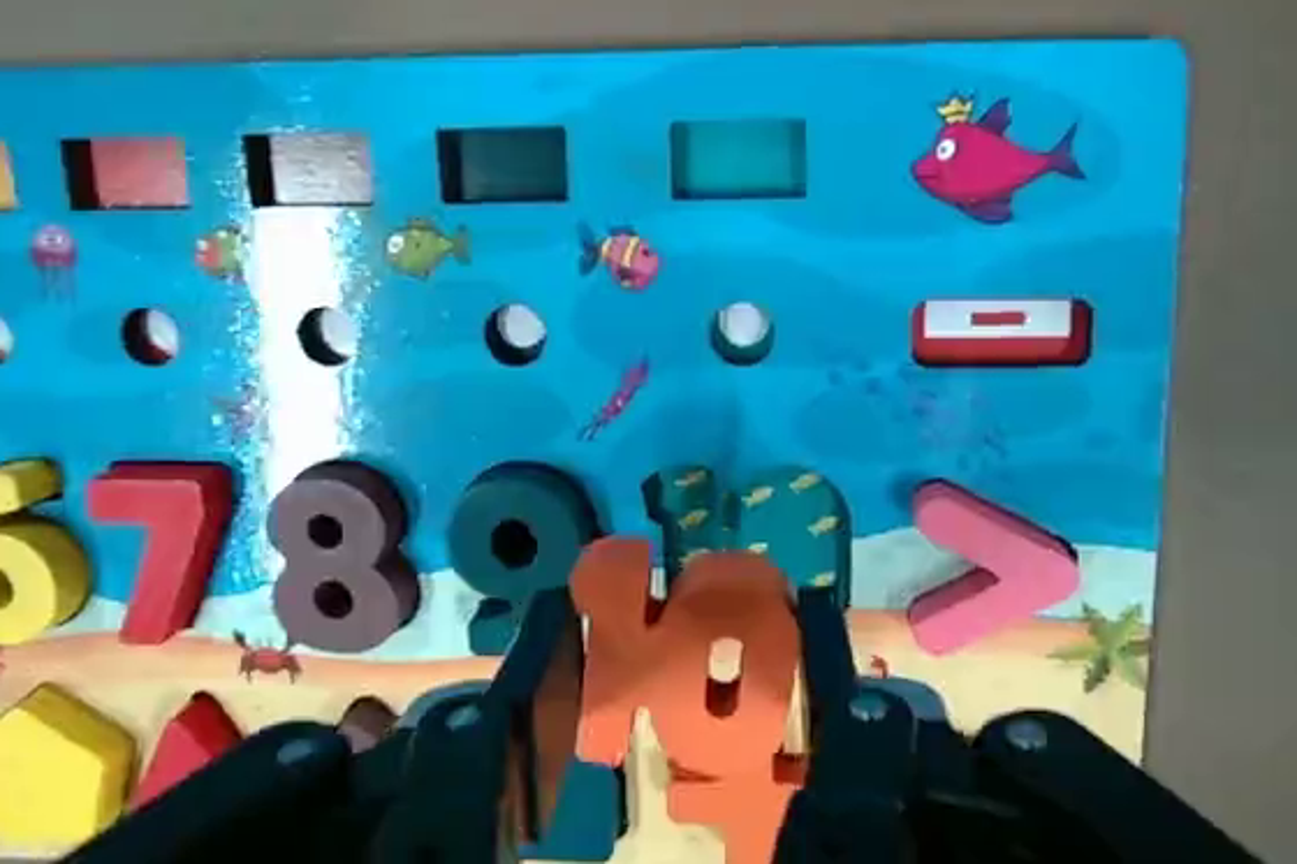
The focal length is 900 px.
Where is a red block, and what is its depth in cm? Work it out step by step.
Pixel: (177, 499)
Endpoints: (159, 464), (159, 642)
Size in the image = 642 − 464 = 178 px
Real size ≈ 3.9 cm
Distance from the camera = focal length × real size ÷ size in the image = 900 × 3.9 ÷ 178 = 19.7 cm
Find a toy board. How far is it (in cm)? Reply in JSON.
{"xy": [367, 337], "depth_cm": 18.0}
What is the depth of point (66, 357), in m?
0.18
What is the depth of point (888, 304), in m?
0.17
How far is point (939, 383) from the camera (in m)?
0.17
